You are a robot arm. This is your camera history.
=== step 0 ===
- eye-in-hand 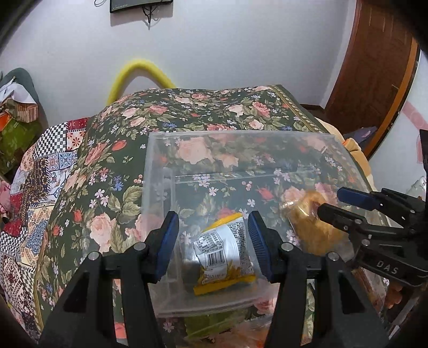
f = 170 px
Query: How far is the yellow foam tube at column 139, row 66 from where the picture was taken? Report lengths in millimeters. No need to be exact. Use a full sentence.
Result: Looking through the camera, the yellow foam tube at column 139, row 66 is about 885mm away.
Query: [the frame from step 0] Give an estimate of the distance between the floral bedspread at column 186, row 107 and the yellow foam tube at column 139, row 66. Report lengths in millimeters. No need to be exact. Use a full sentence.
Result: The distance separating the floral bedspread at column 186, row 107 and the yellow foam tube at column 139, row 66 is roughly 860mm.
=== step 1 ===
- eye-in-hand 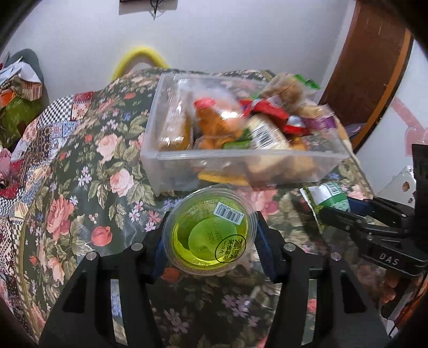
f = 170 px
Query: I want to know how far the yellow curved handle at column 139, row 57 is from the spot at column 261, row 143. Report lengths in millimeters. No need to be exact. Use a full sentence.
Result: Between the yellow curved handle at column 139, row 57 and the spot at column 261, row 143, the distance is 1253mm.
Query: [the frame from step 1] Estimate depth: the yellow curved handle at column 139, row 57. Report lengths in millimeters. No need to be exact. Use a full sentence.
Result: The yellow curved handle at column 139, row 57 lies at roughly 902mm from the camera.
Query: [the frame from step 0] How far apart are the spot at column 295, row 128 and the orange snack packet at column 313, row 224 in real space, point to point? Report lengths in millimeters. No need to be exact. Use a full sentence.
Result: The distance of the spot at column 295, row 128 from the orange snack packet at column 313, row 224 is about 265mm.
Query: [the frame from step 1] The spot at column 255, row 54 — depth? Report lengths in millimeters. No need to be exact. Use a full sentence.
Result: Along the camera's viewing axis, the spot at column 255, row 54 is 1172mm out.
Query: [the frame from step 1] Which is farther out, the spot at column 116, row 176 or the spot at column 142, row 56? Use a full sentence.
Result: Comparing how far the spot at column 116, row 176 and the spot at column 142, row 56 are from the camera, the farther is the spot at column 142, row 56.
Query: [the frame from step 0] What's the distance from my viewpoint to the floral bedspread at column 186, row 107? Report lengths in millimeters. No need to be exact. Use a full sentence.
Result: The camera sees the floral bedspread at column 186, row 107 at a depth of 411mm.
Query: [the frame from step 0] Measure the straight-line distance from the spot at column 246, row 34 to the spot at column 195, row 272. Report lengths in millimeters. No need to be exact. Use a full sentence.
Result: Taking depth into account, the spot at column 246, row 34 and the spot at column 195, row 272 are 1413mm apart.
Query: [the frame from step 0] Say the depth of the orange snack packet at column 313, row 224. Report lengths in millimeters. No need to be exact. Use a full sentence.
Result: Relative to the camera, the orange snack packet at column 313, row 224 sits at a depth of 156mm.
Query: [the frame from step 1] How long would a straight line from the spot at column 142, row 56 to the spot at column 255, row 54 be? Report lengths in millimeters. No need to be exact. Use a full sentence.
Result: The real-world distance between the spot at column 142, row 56 and the spot at column 255, row 54 is approximately 953mm.
